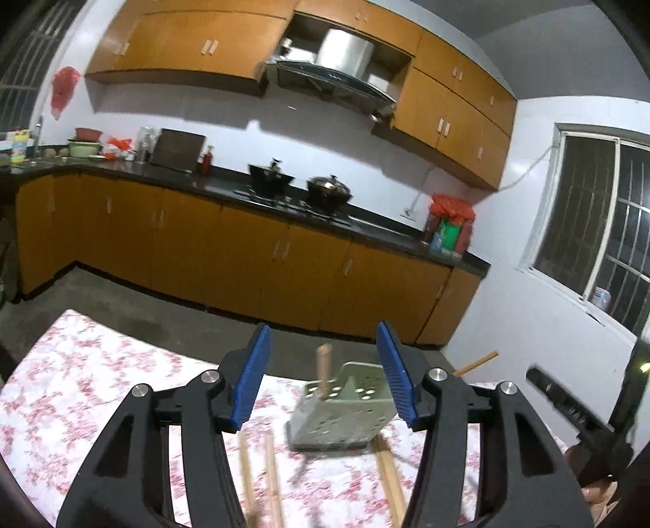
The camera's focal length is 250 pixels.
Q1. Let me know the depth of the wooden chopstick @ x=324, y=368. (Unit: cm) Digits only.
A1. 18.8

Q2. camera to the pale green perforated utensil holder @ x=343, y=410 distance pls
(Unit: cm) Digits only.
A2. 25.7

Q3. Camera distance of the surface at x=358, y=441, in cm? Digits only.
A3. 31.2

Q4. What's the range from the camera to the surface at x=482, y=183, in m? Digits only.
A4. 1.785

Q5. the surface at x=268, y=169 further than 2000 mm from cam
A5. nope

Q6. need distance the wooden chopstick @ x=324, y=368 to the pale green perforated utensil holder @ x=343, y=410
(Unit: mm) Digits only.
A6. 114

